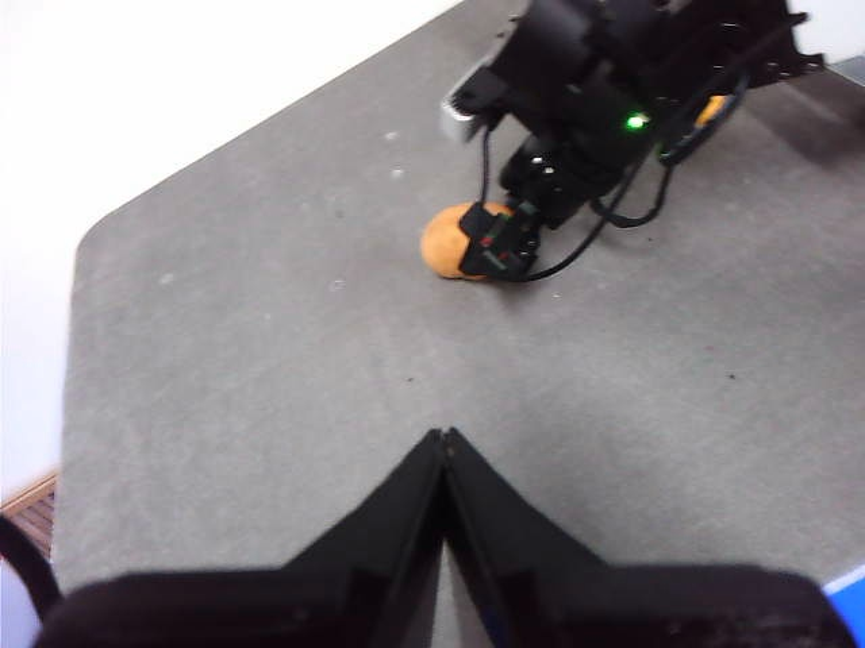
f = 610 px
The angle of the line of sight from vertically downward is 43°.
